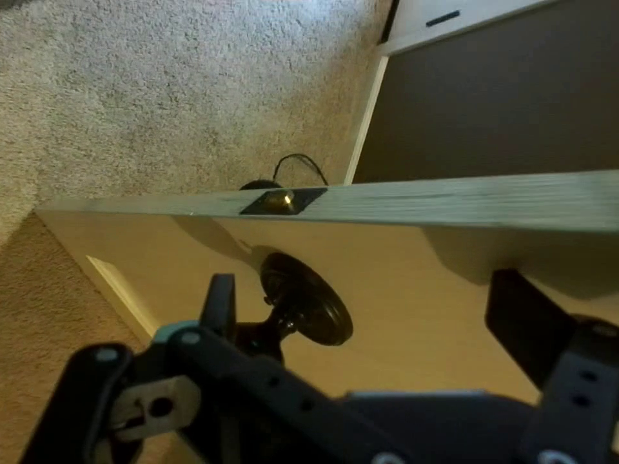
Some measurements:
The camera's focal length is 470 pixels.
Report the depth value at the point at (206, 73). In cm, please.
118.6 cm
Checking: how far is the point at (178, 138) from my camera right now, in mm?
1151 mm
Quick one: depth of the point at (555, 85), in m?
1.078 m
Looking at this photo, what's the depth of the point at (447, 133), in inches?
49.6 in
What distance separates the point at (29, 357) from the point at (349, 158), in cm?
102.9 cm
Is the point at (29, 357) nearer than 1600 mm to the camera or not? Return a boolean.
True
